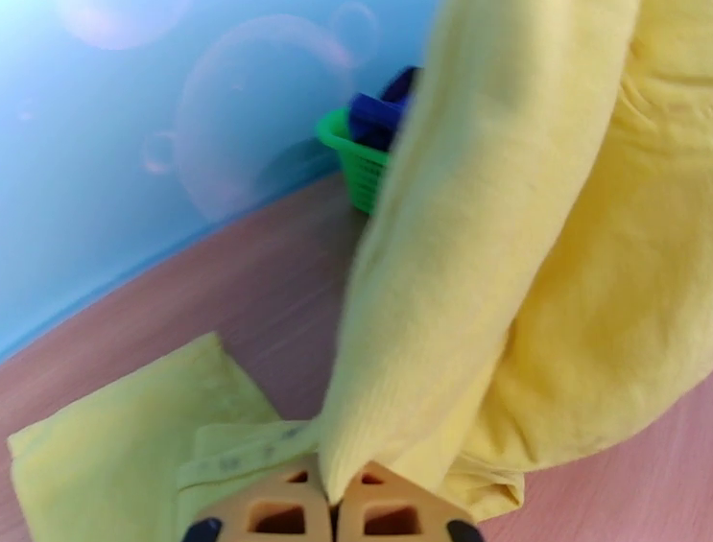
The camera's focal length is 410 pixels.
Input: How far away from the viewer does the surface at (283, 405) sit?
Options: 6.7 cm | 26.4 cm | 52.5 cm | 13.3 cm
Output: 26.4 cm
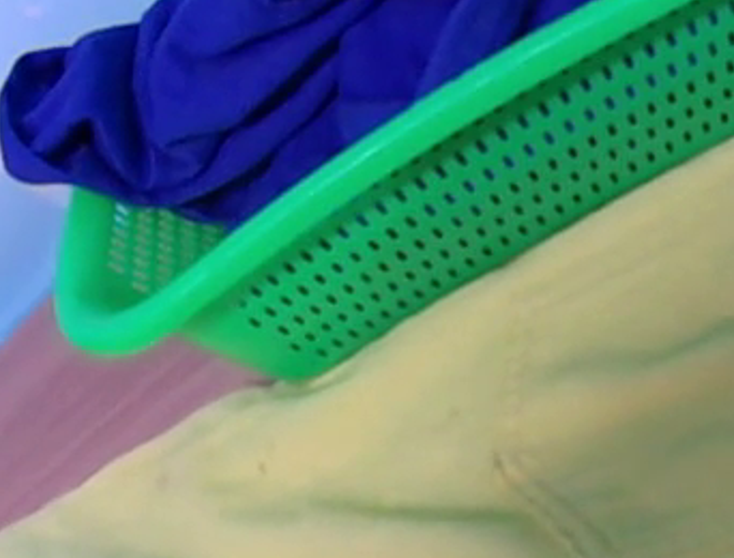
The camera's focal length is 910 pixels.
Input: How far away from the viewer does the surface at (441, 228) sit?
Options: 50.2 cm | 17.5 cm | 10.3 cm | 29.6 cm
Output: 29.6 cm
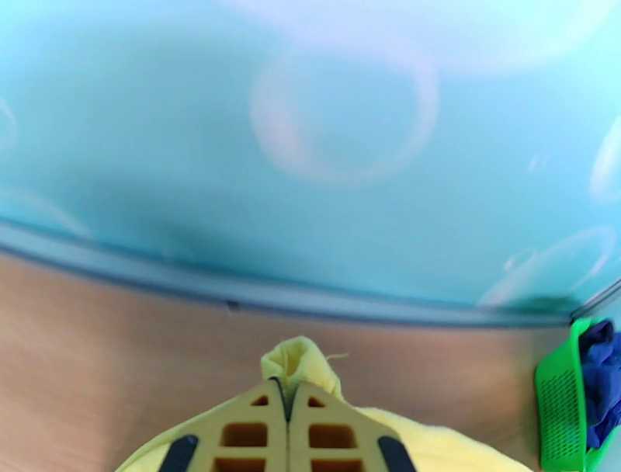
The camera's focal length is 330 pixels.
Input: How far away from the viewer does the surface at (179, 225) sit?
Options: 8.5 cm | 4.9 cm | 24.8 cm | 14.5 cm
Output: 24.8 cm
